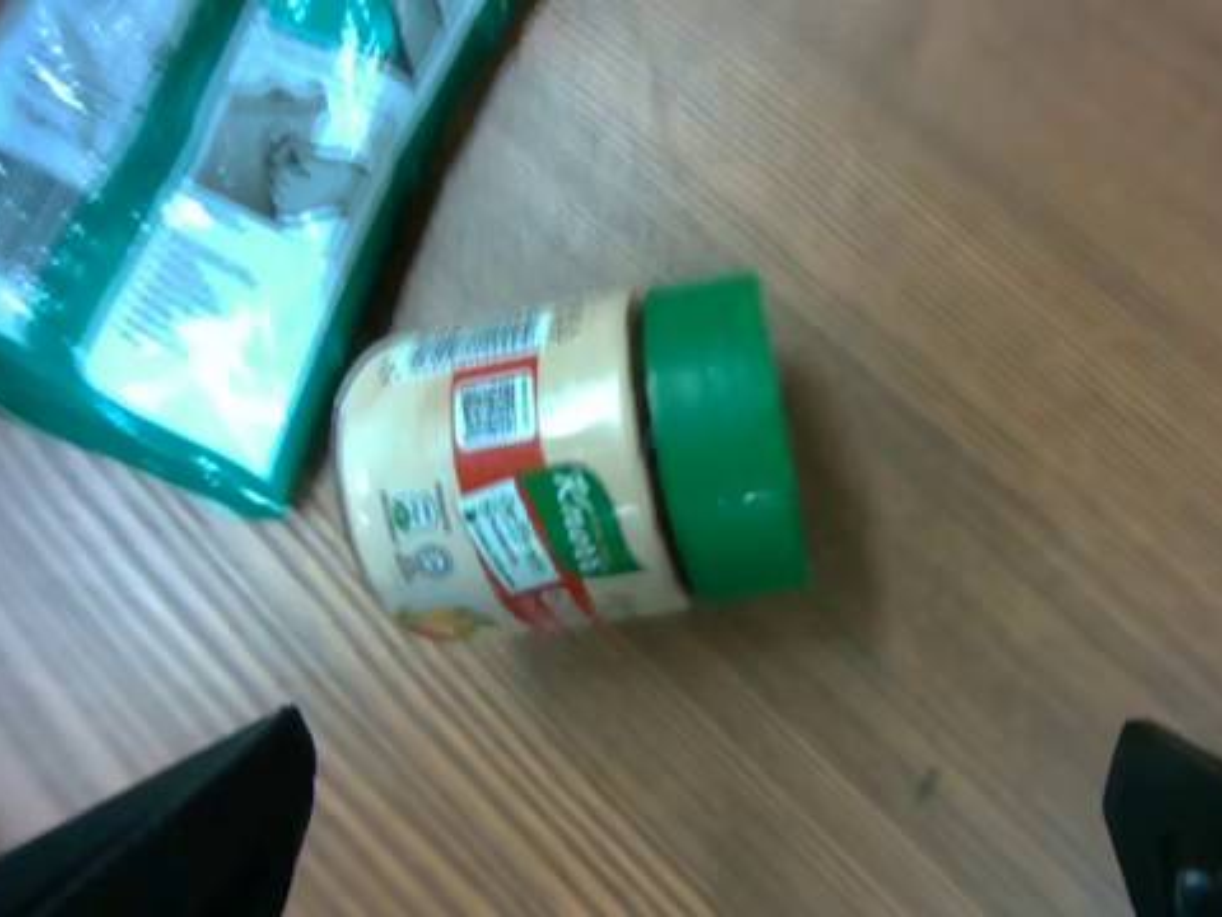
Q: A laser rangefinder at the camera fires one pulse that strikes both the jar and the mint-green sachet located at 171,156. Does the reflection off the jar come back earlier?
A: yes
Q: A tray lid slides in from the camera's right side. Which is hidden last: the jar or the mint-green sachet located at 171,156?
A: the mint-green sachet
Q: A lid slides in horizontally and hides the mint-green sachet located at 171,156 only after hiding the jar. From which side of the image does it enter: right or left?
A: right
Q: Does the jar fail to be farther from the camera than the mint-green sachet located at 171,156?
A: yes
Q: Which of the jar or the mint-green sachet located at 171,156 leaves more empty space between itself and the top of the image?
A: the jar
